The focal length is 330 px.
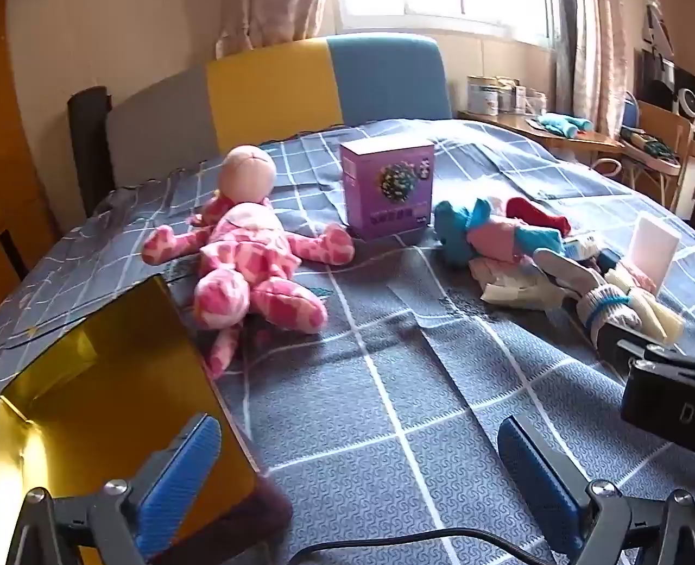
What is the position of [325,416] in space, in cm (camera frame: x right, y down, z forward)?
(-1.6, 9.2, 21.7)

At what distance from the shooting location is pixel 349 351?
267 mm

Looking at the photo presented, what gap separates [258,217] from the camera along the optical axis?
304 millimetres

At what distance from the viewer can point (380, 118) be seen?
94.0 centimetres

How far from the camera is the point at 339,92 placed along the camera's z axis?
35.00 inches

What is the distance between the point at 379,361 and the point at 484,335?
0.288ft

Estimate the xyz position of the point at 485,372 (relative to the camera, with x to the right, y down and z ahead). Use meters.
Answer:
(0.104, 0.067, 0.230)

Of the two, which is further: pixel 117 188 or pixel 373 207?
pixel 117 188

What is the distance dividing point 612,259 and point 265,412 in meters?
0.383

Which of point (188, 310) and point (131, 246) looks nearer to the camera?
point (188, 310)

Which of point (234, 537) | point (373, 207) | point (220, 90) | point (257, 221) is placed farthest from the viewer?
point (220, 90)

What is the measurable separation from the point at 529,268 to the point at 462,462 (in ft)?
0.663

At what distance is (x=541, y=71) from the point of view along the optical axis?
120.5 cm

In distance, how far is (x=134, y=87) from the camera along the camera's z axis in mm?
879

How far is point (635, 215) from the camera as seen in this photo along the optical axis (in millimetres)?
452

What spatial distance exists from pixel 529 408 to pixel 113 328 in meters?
0.399

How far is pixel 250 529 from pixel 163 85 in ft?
3.707

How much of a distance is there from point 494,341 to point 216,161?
29.60 inches

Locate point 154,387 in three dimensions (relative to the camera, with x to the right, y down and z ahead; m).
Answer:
(-0.177, 0.091, 0.255)

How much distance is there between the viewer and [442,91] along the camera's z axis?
94.2 cm

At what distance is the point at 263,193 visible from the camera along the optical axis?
386 millimetres

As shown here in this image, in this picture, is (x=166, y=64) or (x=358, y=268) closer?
(x=358, y=268)

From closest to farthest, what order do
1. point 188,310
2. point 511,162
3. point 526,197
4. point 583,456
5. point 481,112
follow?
point 583,456
point 188,310
point 526,197
point 511,162
point 481,112
